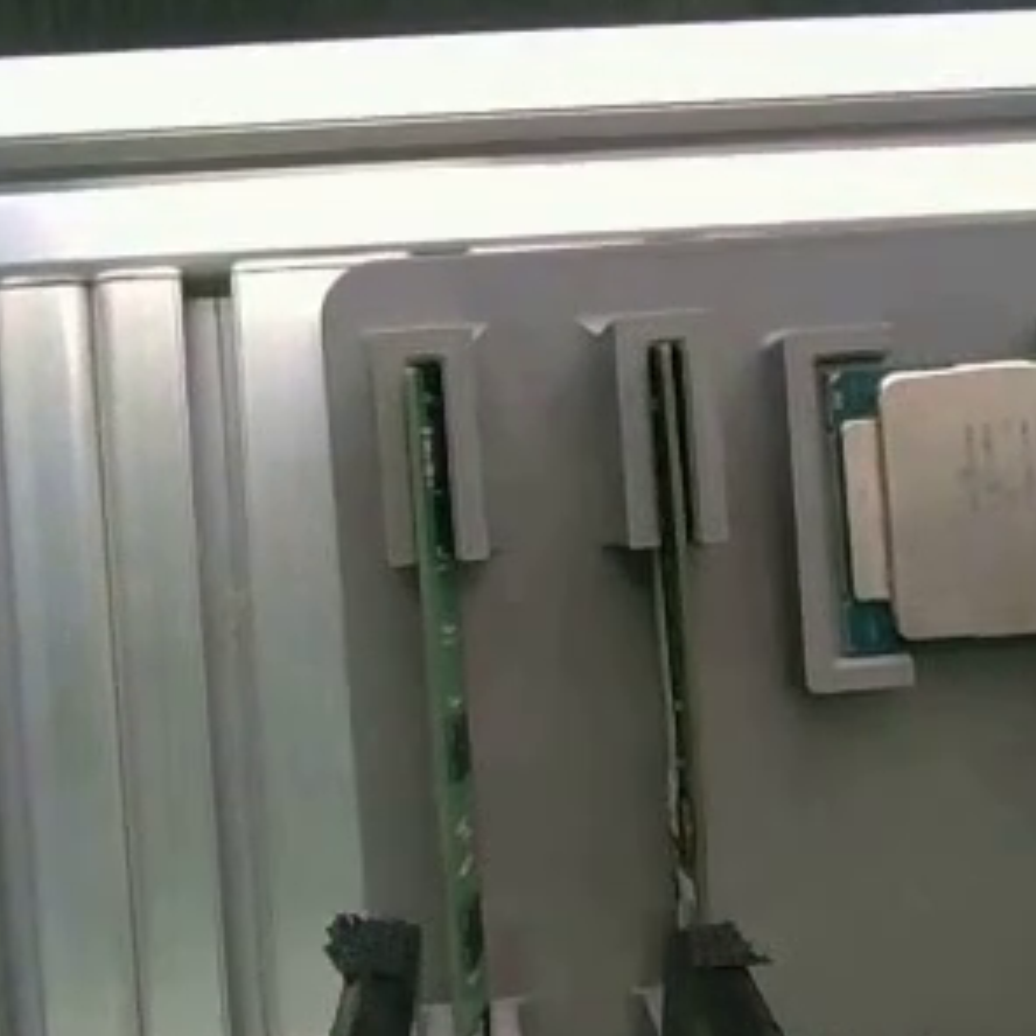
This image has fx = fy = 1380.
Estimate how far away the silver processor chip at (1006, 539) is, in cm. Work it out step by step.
Real span: about 4.3 cm
Edge pixels: (991, 366), (1015, 635)
Apparent span = sqrt((1015 - 991)^2 + (635 - 366)^2) = 270 px
Depth = focal length * real span / apparent span = 1380 * 4.3 / 270 = 22.0 cm
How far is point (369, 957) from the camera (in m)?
0.14
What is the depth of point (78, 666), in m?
0.23
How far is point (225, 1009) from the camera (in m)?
0.23
